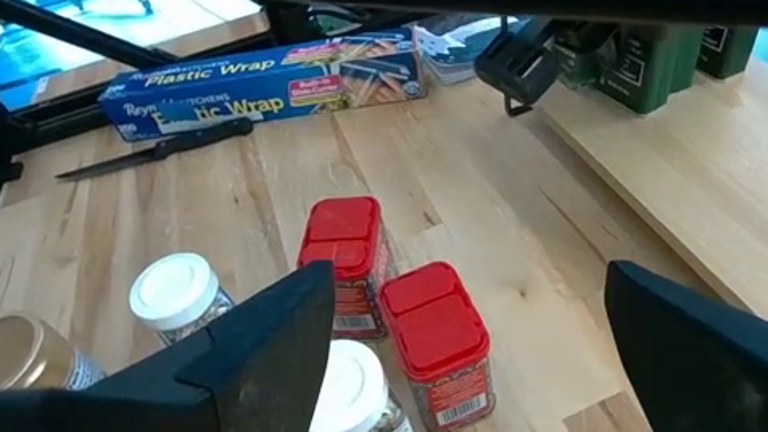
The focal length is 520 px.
Operator: When the tan lid is pulled away from the white-lidded jar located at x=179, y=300, which side of the tan lid goes last, right or left?
Robot: right
Operator: In the camera image, which side of the tan lid, left or right, is the one nearer the gripper?
Robot: right
